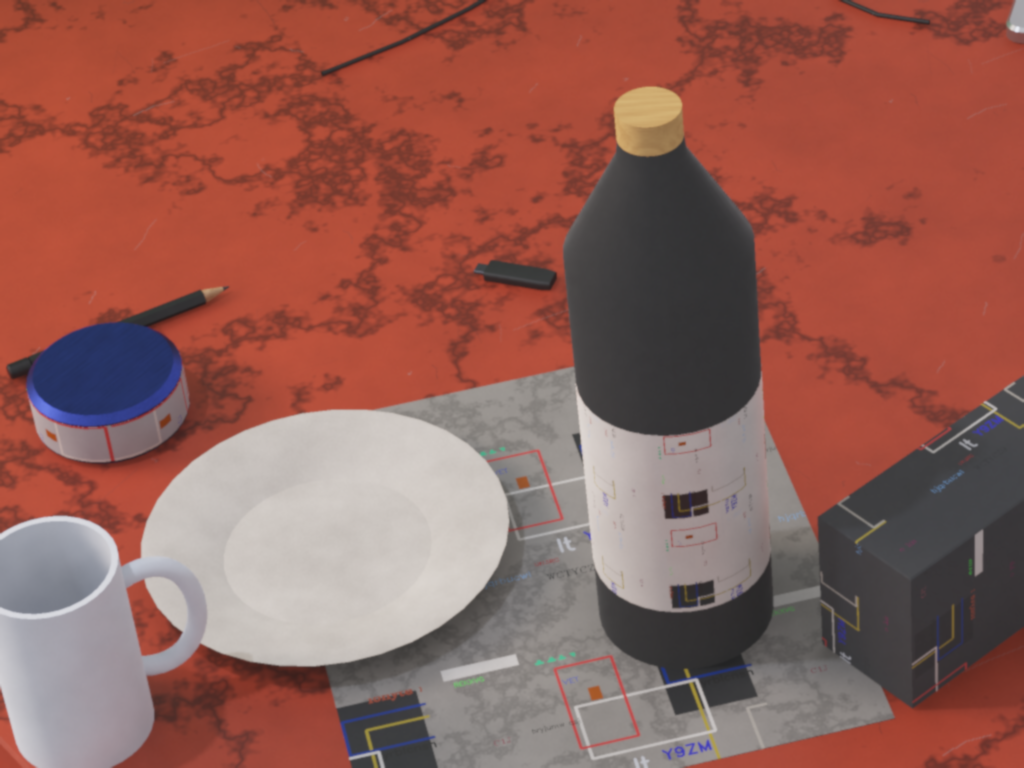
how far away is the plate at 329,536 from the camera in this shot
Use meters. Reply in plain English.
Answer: 1.7 m from the camera.
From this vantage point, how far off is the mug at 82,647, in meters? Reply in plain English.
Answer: Roughly 1.6 m from the viewpoint.
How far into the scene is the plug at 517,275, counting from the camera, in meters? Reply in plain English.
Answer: It's 1.9 m away.
